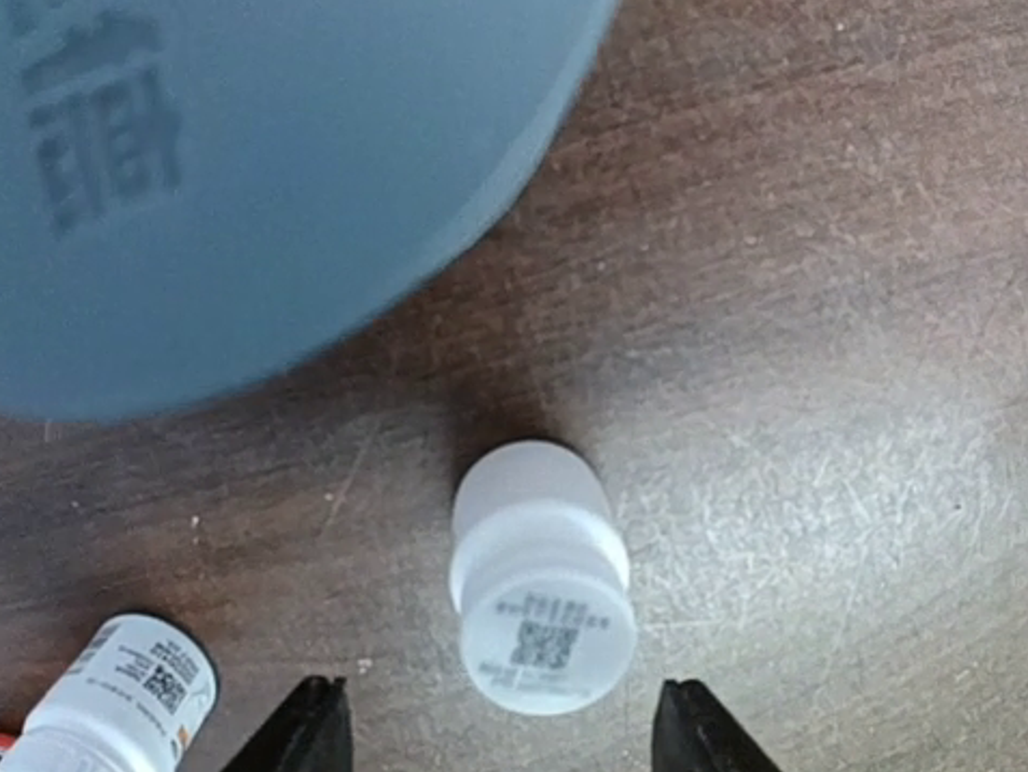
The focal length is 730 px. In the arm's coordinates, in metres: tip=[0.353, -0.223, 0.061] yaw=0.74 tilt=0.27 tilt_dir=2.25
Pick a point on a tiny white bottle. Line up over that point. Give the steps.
Tiny white bottle: at (542, 557)
Going straight down, the gripper lands at: (504, 702)
Gap right in the image ~ 0.005 m
Gap up in the image ~ 0.022 m
Image right, in the arm's axes = (cos(yaw), sin(yaw)) = (cos(0.74), sin(0.74)) = (0.738, 0.674)
Image up, in the arm's axes = (-sin(yaw), cos(yaw)) = (-0.674, 0.738)
Move = gap right * image right + gap up * image up = 0.005 * (0.738, 0.674) + 0.022 * (-0.674, 0.738) = (-0.011, 0.020) m
New position = tip + move = (0.353, -0.223) + (-0.011, 0.020) = (0.342, -0.203) m
Distance to move = sqrt((-0.011)**2 + 0.020**2) = 0.023 m
Lined up before the move (within 0.02 m)? 0.023 >= 0.02, so no
